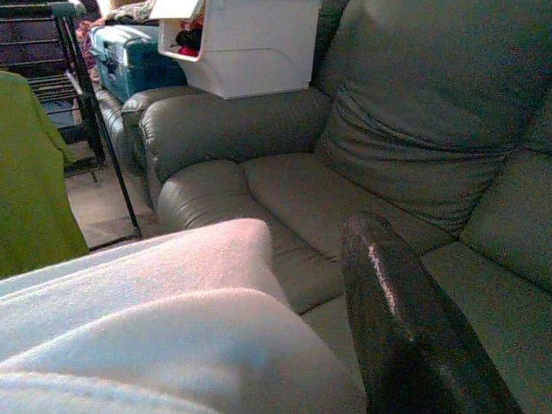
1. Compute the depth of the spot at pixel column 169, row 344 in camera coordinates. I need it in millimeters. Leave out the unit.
70
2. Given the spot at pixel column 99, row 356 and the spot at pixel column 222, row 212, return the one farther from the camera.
spot at pixel column 222, row 212
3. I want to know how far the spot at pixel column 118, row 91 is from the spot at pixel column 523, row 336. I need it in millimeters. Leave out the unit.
1323
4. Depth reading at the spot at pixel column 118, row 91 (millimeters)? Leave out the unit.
1235
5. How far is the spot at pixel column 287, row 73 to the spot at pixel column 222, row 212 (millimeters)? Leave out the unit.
511
